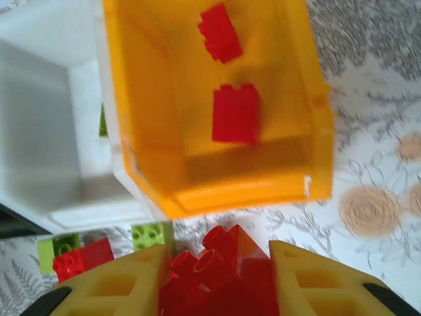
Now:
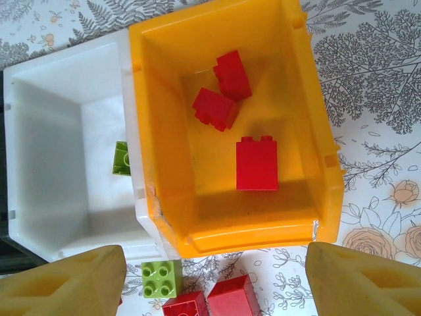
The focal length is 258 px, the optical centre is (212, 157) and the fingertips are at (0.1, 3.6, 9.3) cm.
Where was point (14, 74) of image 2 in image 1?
out of view
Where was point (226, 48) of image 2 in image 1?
[213, 2]
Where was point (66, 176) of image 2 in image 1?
[54, 141]
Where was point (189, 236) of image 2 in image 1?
[173, 195]
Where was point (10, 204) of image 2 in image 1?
out of view
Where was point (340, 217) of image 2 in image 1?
[333, 171]
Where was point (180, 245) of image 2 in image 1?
[164, 205]
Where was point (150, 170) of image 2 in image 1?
[125, 123]
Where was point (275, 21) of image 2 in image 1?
out of view
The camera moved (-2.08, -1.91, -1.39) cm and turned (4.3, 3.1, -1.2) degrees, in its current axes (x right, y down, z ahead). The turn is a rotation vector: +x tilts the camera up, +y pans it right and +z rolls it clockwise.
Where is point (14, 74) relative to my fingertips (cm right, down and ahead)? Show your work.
In image 1: out of view, so can't triangulate
Estimated depth ≈ 21.6 cm
Right of the camera ≈ -16.9 cm
Down from the camera ≈ -7.1 cm
Offset = (right, down, depth) − fingertips = (-16.9, -7.1, 21.6) − (0.1, 3.6, 9.3) = (-17.0, -10.7, 12.3) cm
Between the fingers? no
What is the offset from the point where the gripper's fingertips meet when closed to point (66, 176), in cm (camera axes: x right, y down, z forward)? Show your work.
In image 1: (54, 141)
Lens distortion: small
Corrected for the turn = (54, 141) rotated by (-4.3, -3.1, 1.2) degrees = (35, 157)
Parallax in x = 35 − 66 = -31 px
Pixels from centre = 35 − 212 = -177 px
Depth = (focal length × move right − pixels from centre × move ahead) / parallax = (258 × (-2.08) − (-177) × (-1.39)) / (-31) = (-536.64 − 246.03) / (-31) = -782.67 / (-31) = 25.2 cm
Right of the camera ≈ -14.4 cm
Down from the camera ≈ 1.9 cm
Offset = (right, down, depth) − fingertips = (-14.4, 1.9, 25.2) − (0.1, 3.6, 9.3) = (-14.5, -1.7, 15.9) cm
Between the fingers? no
